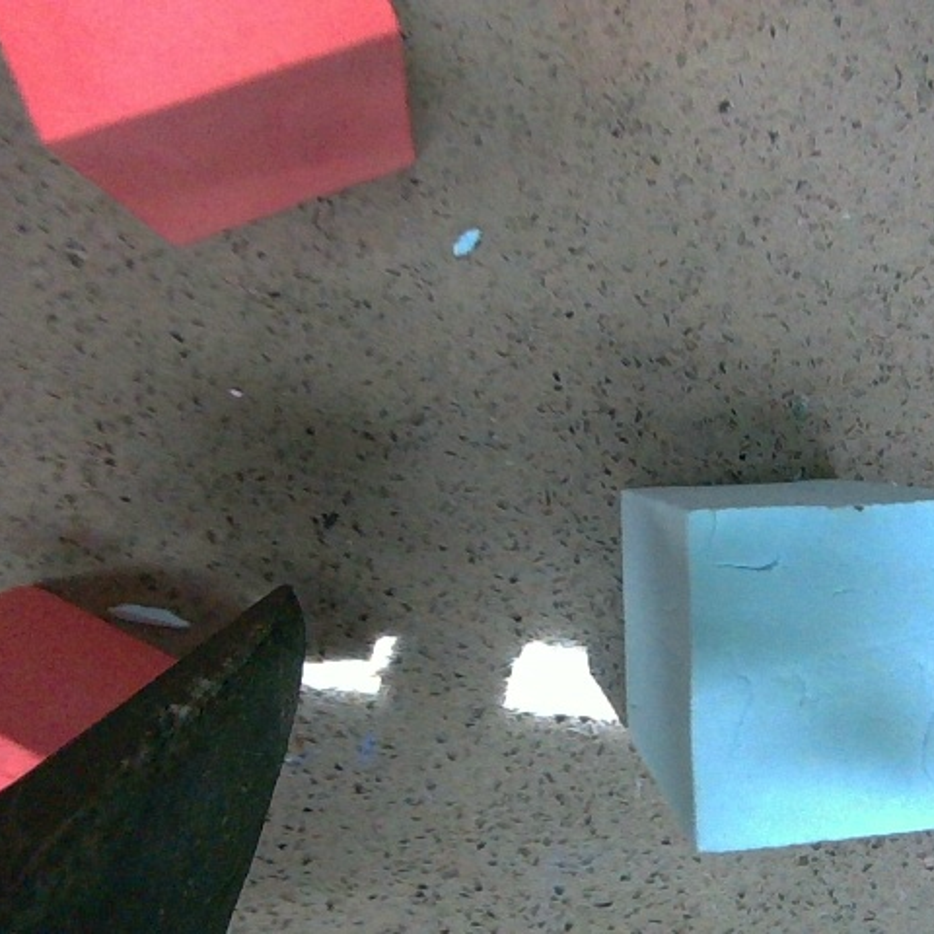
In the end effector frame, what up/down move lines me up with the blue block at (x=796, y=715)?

Down 35 mm

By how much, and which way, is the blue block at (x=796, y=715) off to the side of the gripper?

Right 32 mm

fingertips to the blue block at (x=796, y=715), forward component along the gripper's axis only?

16 mm

